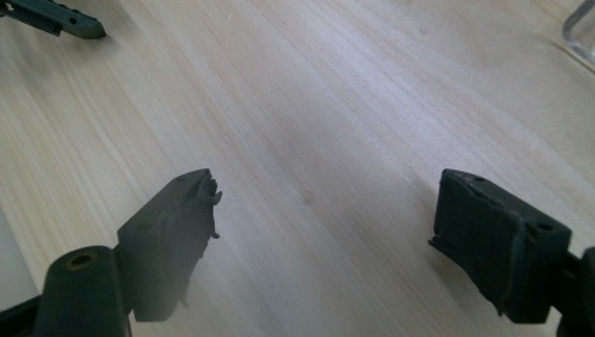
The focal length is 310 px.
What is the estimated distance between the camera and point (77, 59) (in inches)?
7.05

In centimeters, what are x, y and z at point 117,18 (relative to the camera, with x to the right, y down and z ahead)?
(-10.4, -8.6, 17.4)

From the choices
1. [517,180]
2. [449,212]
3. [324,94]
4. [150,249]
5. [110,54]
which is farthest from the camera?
[110,54]

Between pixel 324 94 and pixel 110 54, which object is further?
pixel 110 54

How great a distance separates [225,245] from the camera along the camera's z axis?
0.139 m

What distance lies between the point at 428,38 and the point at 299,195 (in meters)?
0.084

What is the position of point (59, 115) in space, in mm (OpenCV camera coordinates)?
(-139, -31, 177)

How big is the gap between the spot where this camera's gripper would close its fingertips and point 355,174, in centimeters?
2.1

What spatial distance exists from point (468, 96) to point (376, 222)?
0.061m

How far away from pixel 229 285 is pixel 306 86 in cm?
9.6

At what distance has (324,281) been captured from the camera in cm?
12.5

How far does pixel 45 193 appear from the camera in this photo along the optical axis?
17.3 centimetres

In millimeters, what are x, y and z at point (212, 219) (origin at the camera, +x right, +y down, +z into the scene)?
(-26, 16, 95)

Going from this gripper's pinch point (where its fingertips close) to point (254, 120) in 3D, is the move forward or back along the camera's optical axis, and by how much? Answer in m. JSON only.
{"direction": "forward", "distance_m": 0.030}

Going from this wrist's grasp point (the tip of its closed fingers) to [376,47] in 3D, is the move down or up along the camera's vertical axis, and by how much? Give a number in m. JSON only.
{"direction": "up", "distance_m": 0.058}

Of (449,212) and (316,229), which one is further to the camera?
(316,229)

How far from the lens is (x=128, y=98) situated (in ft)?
0.542

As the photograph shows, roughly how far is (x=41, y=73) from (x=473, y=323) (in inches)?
10.23

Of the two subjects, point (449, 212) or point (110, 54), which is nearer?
point (449, 212)

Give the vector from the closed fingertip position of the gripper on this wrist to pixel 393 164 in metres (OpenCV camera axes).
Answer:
(0.030, -0.008, 0.011)

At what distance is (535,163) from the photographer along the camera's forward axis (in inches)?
4.31

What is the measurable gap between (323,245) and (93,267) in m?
0.085

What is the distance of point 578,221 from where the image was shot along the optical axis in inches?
4.10

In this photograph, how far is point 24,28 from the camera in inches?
7.67

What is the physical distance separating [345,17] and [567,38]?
83mm

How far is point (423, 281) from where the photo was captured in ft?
0.378

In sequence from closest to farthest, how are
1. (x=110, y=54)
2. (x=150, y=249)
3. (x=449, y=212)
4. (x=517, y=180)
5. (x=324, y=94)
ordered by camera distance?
(x=150, y=249) → (x=449, y=212) → (x=517, y=180) → (x=324, y=94) → (x=110, y=54)
